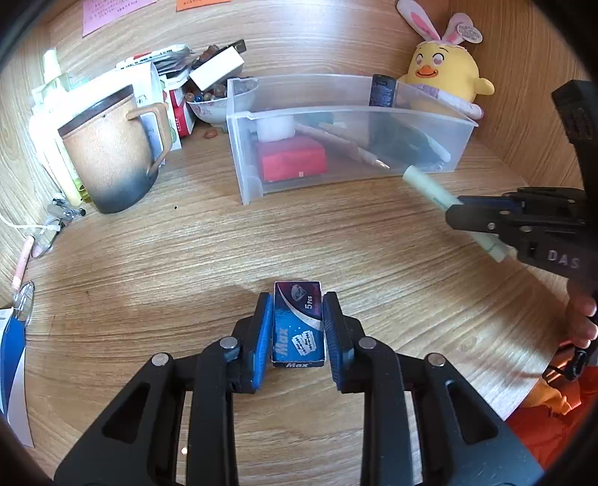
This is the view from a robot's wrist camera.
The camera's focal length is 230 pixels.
Of pixel (132, 133) and pixel (296, 412), which sits deeper in the scene? pixel (132, 133)
Now determine: pixel (108, 303) or pixel (303, 391), which is farther from the camera? pixel (108, 303)
Seen from the camera, which is farther off, pixel (183, 63) or pixel (396, 273)? pixel (183, 63)
Distance of pixel (424, 133) from the lens? 6.9 inches
Distance from pixel (396, 273) to pixel (183, 63)? 13.2 inches
If you stretched a string from pixel (132, 133) straight to pixel (108, 303), how long would it be? 5.8 inches
